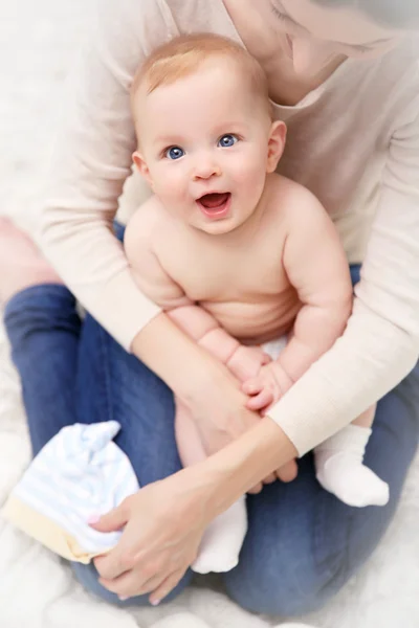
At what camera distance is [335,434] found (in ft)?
2.95

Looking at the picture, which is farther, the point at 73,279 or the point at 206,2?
the point at 73,279

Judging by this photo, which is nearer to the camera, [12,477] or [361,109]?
[361,109]

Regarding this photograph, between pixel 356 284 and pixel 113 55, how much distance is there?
386mm

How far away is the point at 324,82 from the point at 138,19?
206mm

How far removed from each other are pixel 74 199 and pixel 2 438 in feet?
1.22

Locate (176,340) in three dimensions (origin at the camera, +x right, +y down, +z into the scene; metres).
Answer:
(-0.04, 0.03, 0.90)

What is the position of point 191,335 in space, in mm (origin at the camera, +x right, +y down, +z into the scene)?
(-22, 26, 934)

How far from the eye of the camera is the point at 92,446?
37.0 inches

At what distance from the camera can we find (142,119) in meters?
0.79

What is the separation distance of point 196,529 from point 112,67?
0.51 metres

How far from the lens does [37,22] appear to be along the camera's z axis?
1.62m

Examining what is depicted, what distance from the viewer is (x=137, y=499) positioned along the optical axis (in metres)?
0.86

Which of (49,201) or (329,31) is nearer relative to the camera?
(329,31)

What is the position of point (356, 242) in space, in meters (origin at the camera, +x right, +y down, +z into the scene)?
(0.20, -0.10, 1.03)

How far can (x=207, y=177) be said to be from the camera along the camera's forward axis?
0.77 m

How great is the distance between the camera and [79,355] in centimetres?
105

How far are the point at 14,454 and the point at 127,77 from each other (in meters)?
0.54

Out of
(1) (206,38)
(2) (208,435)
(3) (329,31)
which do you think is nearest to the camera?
(3) (329,31)

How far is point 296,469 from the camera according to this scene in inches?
37.5

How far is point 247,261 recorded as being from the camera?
2.87 feet

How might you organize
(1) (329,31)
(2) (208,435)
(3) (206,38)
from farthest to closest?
(2) (208,435) > (3) (206,38) > (1) (329,31)

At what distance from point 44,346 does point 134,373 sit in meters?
0.15
